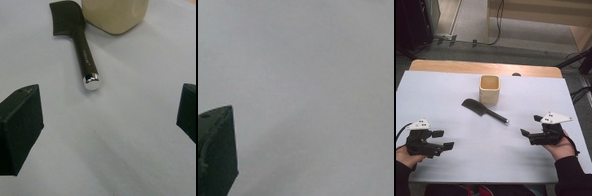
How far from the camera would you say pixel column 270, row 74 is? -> about 19.4 centimeters
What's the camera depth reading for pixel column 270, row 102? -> about 18.1 centimeters
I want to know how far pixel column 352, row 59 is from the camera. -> about 23.0 centimeters
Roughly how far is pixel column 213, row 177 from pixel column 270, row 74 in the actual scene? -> about 12.1 centimeters
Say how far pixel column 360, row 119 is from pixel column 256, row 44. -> about 8.7 centimeters
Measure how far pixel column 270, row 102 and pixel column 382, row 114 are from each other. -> about 8.0 centimeters
